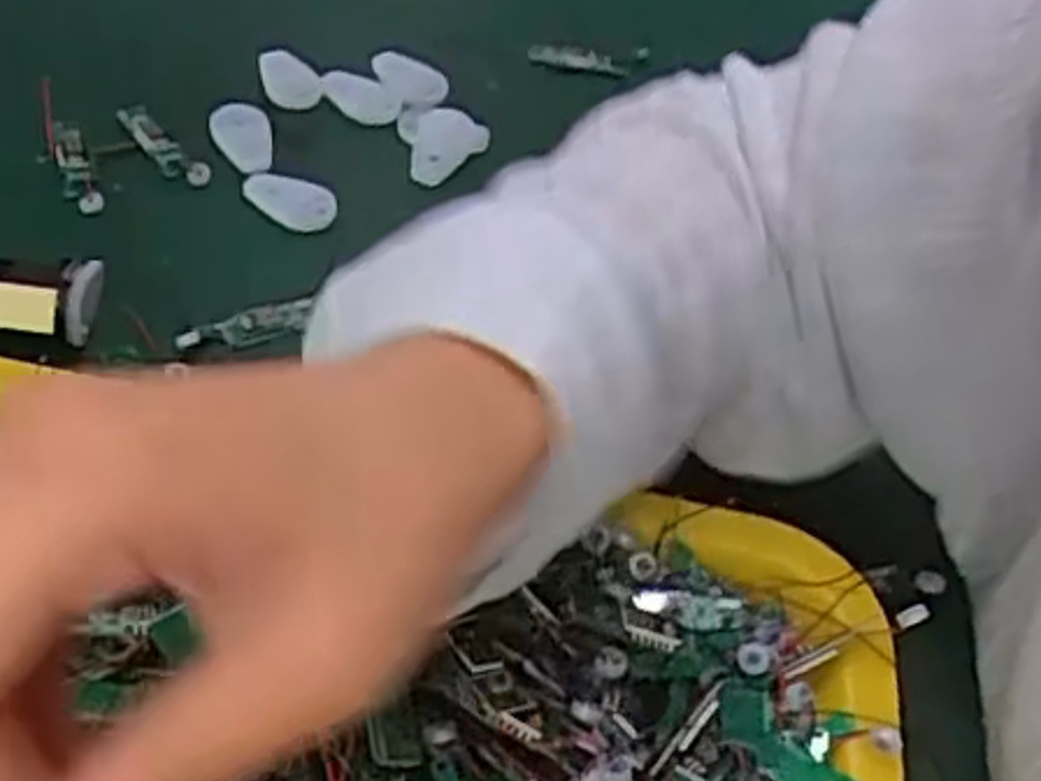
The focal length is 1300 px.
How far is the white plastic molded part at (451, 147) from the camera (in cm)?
50.7
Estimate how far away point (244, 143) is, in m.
0.49
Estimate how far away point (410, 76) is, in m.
0.52
